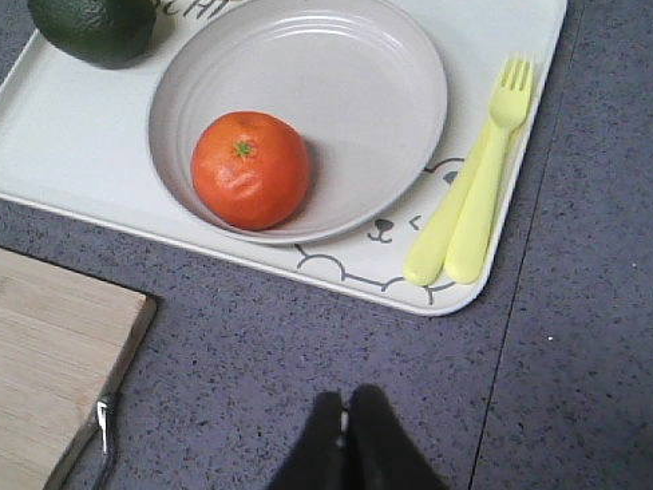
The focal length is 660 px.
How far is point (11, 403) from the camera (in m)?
0.386
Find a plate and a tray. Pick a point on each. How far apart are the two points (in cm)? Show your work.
Plate: pixel (329, 60), depth: about 47.5 cm
Tray: pixel (56, 145), depth: about 47.6 cm
Gap in the image plane: about 20.5 cm
Depth gap = 47.6 - 47.5 = 0.1 cm
Distance = sqrt(gap in the image plane^2 + depth gap^2) = sqrt(20.5^2 + 0.1^2) = 20.5 cm
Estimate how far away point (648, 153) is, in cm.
41.6
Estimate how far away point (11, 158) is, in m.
0.476
